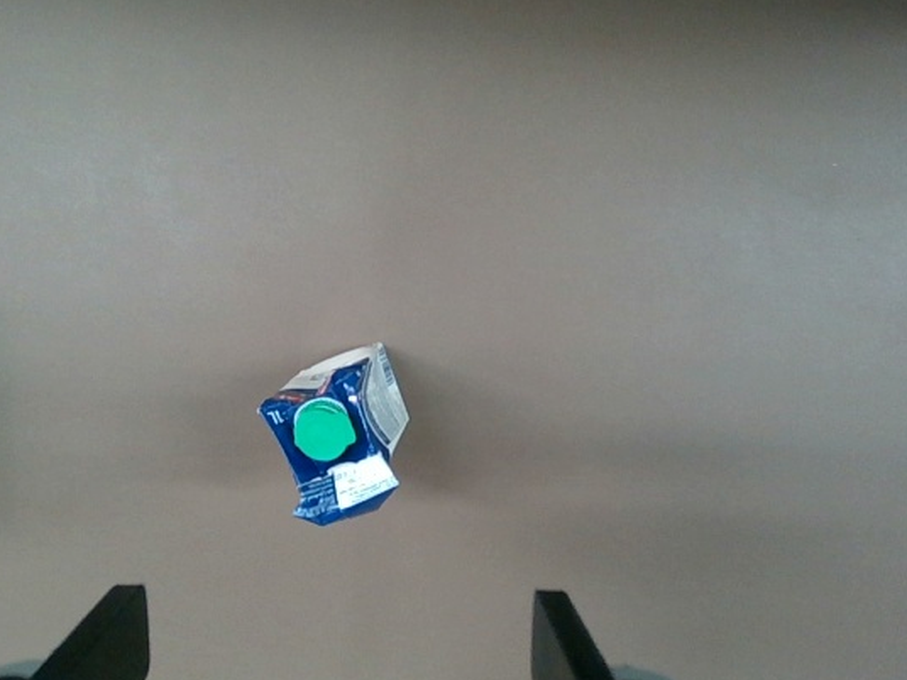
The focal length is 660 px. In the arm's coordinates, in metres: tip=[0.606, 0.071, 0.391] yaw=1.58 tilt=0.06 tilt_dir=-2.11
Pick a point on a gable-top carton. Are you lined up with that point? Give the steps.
Gable-top carton: at (335, 438)
Where the gripper would land: (392, 411)
Gap right in the image ≈ -0.025 m
Gap up in the image ≈ 0.005 m (as if seen from straight overhead; perspective puts the point's pixel below the landing spot)
Image right, in the arm's axes = (cos(yaw), sin(yaw)) = (cos(1.58), sin(1.58)) = (-0.009, 1.000)
Image up, in the arm's axes = (-sin(yaw), cos(yaw)) = (-1.000, -0.009)
Move = gap right × image right + gap up × image up = -0.025 × (-0.009, 1.000) + 0.005 × (-1.000, -0.009) = (-0.005, -0.025) m
Target = tip + move = (0.606, 0.071) + (-0.005, -0.025) = (0.601, 0.046) m
Distance to move = √((-0.005)² + (-0.025)²) = 0.025 m
Lined up (within 0.02 m)? 0.025 ≥ 0.02, so no
